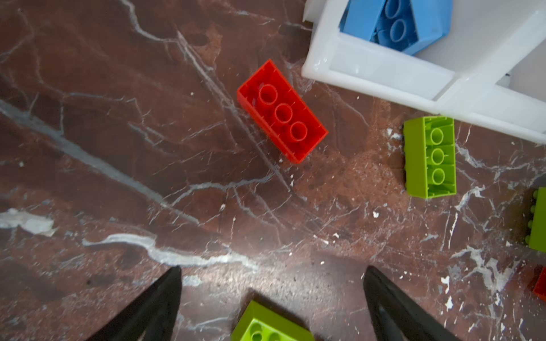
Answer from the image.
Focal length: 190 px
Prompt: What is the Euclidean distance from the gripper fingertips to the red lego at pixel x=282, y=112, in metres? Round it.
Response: My estimate: 0.10 metres.

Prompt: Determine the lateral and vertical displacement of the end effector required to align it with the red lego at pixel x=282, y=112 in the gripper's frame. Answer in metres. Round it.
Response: It's 0.01 metres to the right and 0.06 metres up in the gripper's frame.

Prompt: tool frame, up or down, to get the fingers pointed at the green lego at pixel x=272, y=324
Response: You'd move down.

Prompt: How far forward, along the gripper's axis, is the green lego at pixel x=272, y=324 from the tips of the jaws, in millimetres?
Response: 18 millimetres along the approach axis.

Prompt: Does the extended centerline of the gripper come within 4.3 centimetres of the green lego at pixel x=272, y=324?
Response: No

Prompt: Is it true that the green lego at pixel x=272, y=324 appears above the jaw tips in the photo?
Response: No.

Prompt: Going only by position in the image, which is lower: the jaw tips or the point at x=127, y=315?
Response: The point at x=127, y=315 is lower in the image.

